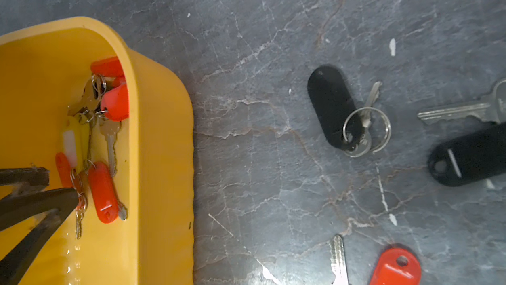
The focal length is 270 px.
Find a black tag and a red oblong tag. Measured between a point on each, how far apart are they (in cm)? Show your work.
Black tag: pixel (327, 89), depth ≈ 16.2 cm
Red oblong tag: pixel (394, 283), depth ≈ 15.0 cm
Offset across the image ≈ 10.8 cm
Depth offset = 16.2 − 15.0 = 1.2 cm
Total distance = √(offset across the image² + depth offset²) = √(10.8² + 1.2²) = 10.9 cm
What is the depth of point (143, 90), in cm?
14.1
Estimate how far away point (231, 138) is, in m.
0.191
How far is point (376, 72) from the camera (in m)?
0.156
